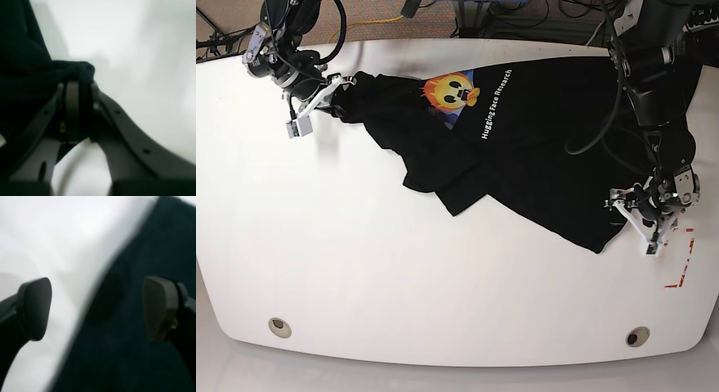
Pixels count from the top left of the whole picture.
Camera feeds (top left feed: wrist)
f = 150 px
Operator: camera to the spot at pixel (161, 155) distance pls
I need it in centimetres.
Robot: 5.9 cm.
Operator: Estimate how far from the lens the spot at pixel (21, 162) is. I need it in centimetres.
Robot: 5.1 cm.
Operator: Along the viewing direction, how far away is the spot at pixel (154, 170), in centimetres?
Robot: 5.1 cm.
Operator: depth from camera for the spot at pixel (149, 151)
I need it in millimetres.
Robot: 60 mm.
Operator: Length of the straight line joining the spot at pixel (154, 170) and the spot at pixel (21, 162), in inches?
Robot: 1.8 in.
